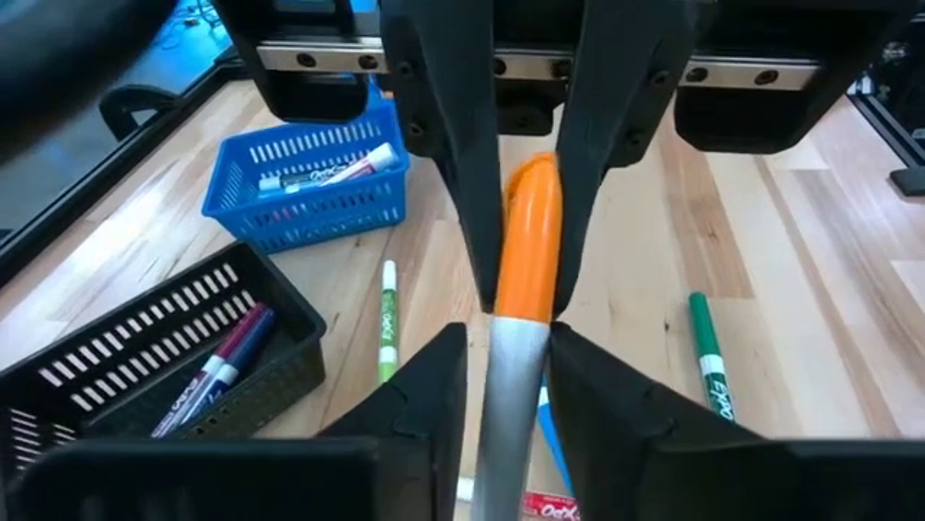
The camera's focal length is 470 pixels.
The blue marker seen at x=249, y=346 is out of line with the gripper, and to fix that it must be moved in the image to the right.
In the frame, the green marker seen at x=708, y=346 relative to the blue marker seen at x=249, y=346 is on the right.
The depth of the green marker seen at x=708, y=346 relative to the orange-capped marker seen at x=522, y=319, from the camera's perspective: farther.
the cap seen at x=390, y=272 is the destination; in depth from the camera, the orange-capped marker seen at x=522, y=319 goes farther
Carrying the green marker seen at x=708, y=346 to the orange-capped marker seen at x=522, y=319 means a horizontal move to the left in the frame.
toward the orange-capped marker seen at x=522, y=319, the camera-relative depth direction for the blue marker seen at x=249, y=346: closer
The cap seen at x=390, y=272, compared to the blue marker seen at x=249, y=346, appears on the right side in the image.
